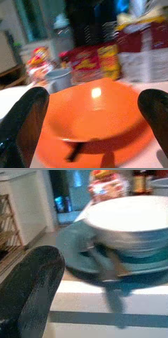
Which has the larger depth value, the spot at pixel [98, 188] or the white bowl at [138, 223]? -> spot at pixel [98, 188]
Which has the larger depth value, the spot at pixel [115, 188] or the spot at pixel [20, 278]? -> spot at pixel [115, 188]
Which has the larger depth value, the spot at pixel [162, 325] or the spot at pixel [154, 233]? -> spot at pixel [162, 325]
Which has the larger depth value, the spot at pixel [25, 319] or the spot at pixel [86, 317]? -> spot at pixel [86, 317]
